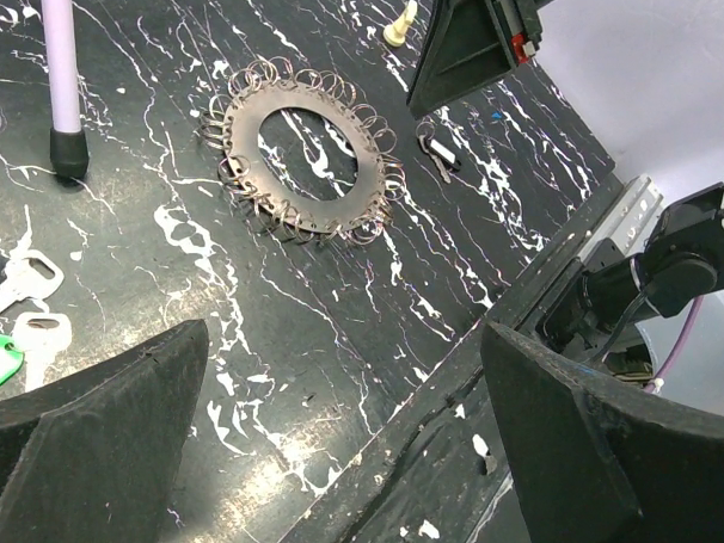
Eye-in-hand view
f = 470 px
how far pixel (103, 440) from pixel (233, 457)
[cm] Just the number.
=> 19.0
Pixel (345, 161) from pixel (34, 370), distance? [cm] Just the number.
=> 26.5
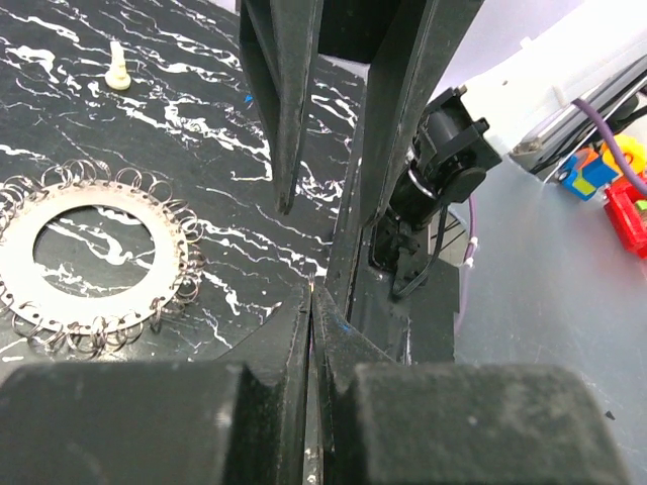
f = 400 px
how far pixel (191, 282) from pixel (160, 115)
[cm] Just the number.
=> 19.9
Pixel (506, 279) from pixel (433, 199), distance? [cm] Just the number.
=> 16.7
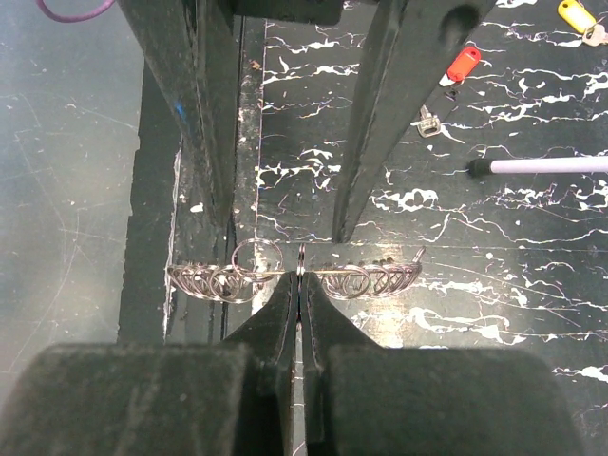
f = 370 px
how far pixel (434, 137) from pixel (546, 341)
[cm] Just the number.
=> 24.9
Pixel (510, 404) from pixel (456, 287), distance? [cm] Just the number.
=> 39.9
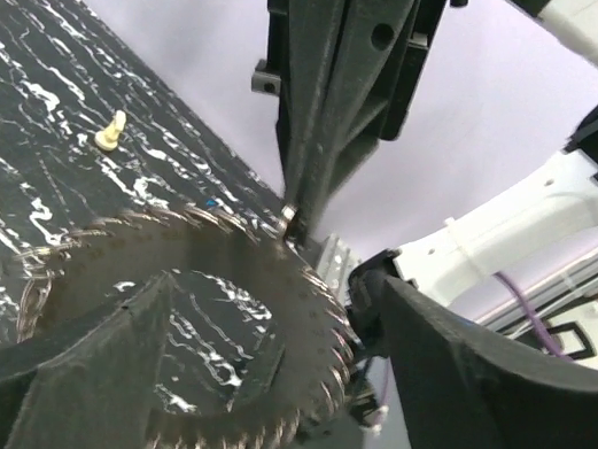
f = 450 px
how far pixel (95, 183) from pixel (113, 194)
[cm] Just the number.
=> 2.0
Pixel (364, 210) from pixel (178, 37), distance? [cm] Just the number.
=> 40.8
